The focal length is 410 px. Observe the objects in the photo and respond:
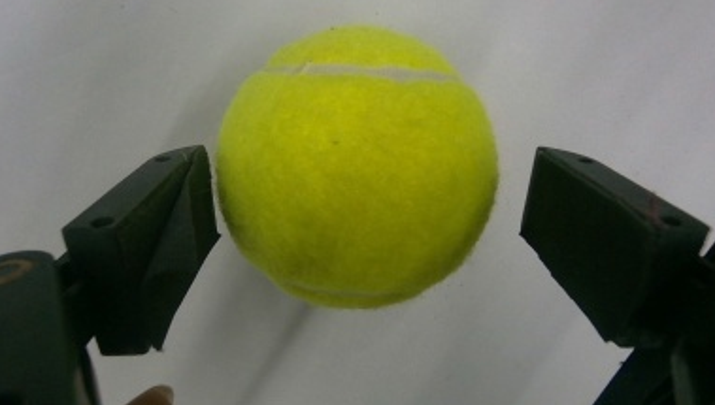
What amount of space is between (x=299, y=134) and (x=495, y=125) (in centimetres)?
9.1

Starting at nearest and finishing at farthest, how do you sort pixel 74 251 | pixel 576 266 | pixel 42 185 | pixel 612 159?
pixel 74 251
pixel 576 266
pixel 42 185
pixel 612 159

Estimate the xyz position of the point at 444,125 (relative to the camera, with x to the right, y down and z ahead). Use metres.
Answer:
(0.016, -0.014, 0.076)

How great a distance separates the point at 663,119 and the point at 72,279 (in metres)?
0.184

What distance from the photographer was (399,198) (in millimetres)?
75

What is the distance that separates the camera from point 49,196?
123 mm

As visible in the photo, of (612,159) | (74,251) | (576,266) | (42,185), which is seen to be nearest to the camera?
(74,251)

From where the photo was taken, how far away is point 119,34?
115 mm

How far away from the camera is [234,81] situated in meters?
0.123

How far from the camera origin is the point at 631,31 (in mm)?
140

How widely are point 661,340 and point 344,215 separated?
0.061m

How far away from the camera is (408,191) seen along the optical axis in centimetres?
7.5

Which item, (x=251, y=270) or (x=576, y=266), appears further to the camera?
(x=251, y=270)

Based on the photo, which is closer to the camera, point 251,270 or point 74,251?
point 74,251

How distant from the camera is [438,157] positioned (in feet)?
0.247

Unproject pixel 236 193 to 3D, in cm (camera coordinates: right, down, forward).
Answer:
(-2.4, -0.2, 8.1)

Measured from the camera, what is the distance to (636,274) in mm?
70

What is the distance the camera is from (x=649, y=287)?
69mm

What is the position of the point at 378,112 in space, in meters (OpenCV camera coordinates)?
(0.004, -0.016, 0.072)

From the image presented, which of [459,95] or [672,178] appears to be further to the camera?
[672,178]

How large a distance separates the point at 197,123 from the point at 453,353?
127mm

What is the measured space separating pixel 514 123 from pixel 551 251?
6.2cm
